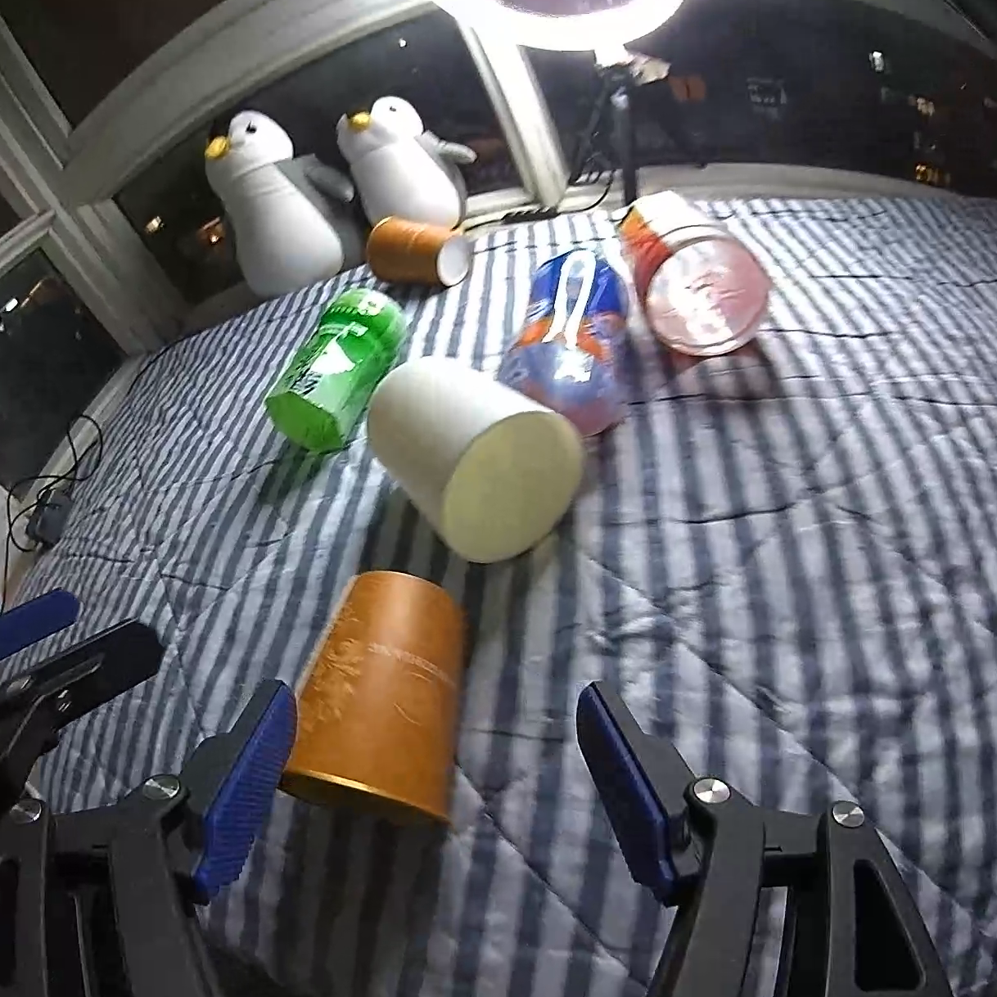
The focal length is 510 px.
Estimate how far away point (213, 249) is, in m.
0.687
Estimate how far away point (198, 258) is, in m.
0.704
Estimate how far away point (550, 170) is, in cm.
48.2
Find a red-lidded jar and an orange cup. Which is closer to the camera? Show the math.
Red-lidded jar: pixel (697, 274), depth ≈ 22.3 cm
Orange cup: pixel (381, 698), depth ≈ 15.6 cm
Comparison: 15.6 < 22.3
Closer: orange cup
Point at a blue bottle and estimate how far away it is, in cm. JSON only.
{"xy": [567, 348], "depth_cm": 21.8}
